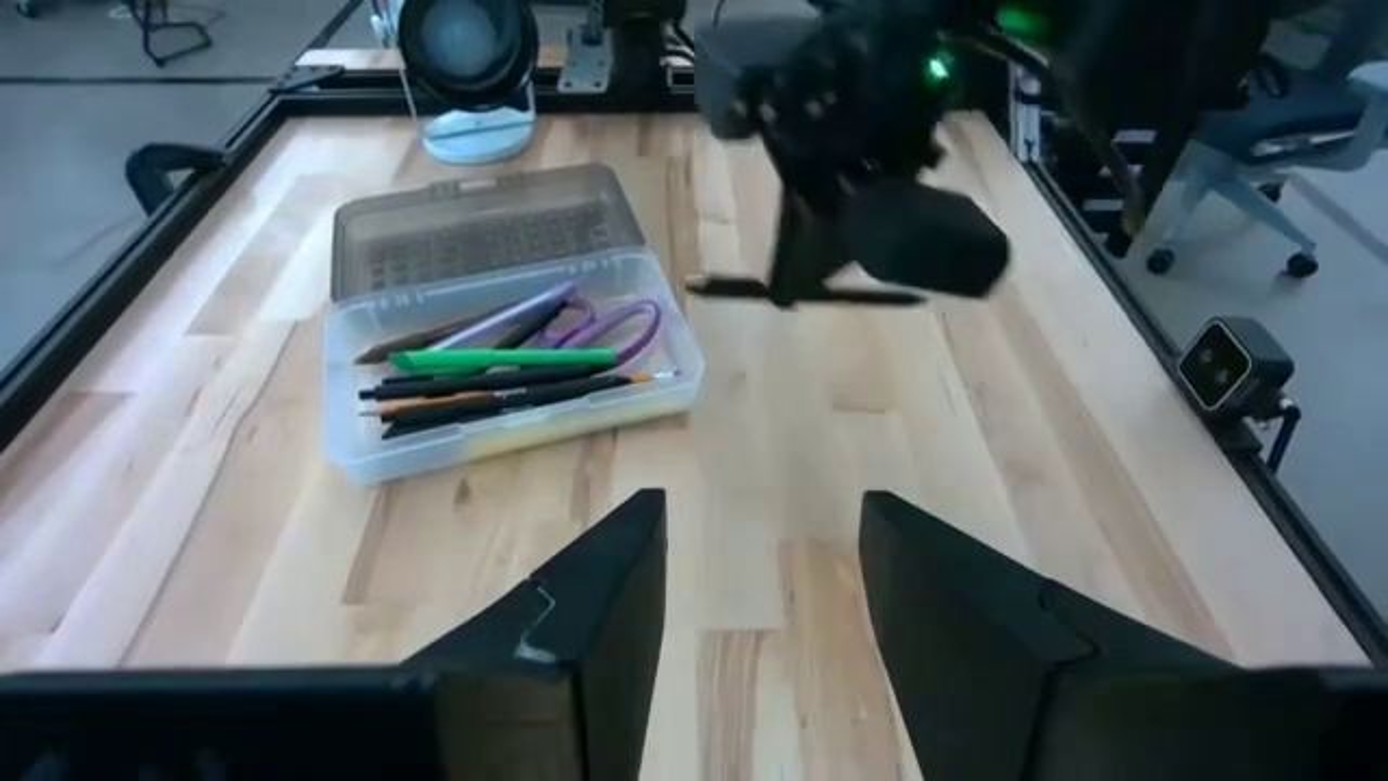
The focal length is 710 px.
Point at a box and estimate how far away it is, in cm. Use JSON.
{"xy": [619, 274], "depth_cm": 47.1}
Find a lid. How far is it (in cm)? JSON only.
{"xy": [469, 226], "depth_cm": 51.9}
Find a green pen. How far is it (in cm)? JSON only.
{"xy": [417, 361], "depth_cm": 39.5}
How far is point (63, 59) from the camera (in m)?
2.700
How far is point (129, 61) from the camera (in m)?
2.681
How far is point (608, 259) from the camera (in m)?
0.469
